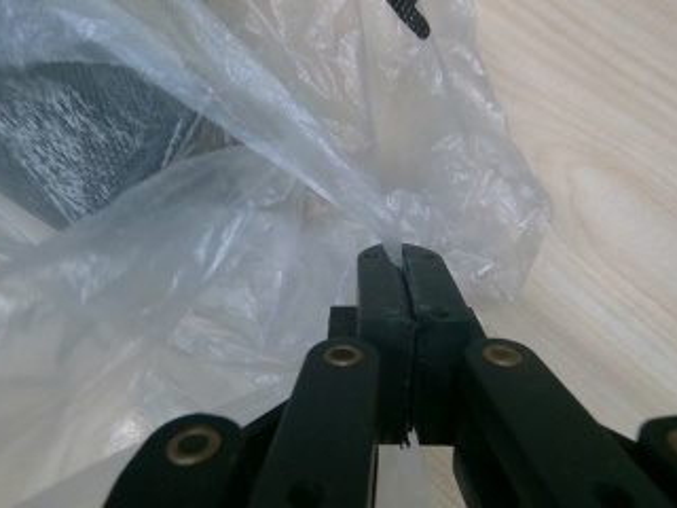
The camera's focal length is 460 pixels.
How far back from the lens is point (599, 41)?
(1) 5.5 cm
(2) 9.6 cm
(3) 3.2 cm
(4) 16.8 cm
4
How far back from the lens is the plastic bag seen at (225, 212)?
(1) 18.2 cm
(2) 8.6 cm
1
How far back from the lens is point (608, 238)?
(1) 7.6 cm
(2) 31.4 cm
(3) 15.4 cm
3
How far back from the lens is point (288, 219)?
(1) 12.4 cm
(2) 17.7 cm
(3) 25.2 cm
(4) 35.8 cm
2
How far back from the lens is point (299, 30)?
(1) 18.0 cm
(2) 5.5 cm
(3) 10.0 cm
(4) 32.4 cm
1
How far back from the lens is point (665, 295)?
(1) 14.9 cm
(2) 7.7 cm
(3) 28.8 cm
1
